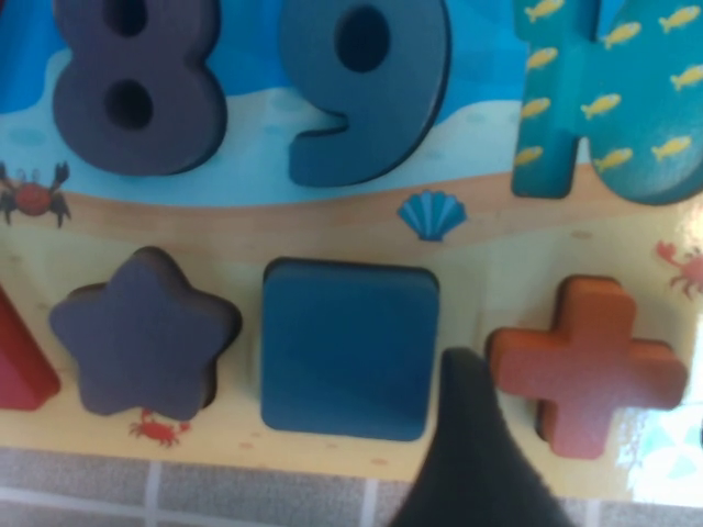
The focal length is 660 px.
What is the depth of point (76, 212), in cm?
13.1
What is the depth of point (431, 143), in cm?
12.2
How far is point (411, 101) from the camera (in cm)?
11.5
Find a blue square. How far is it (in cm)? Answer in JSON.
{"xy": [349, 328], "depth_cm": 12.6}
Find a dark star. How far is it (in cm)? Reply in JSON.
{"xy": [145, 335], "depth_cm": 12.9}
